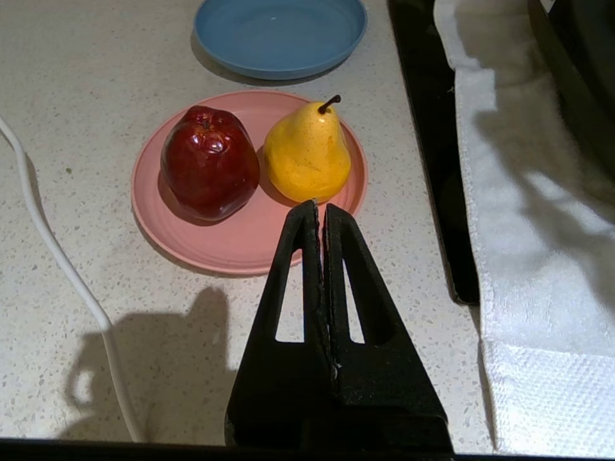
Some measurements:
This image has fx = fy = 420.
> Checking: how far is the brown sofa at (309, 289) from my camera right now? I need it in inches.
I can't find the brown sofa in this picture.
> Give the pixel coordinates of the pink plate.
(247, 250)
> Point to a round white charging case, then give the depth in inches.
I can't spot any round white charging case.
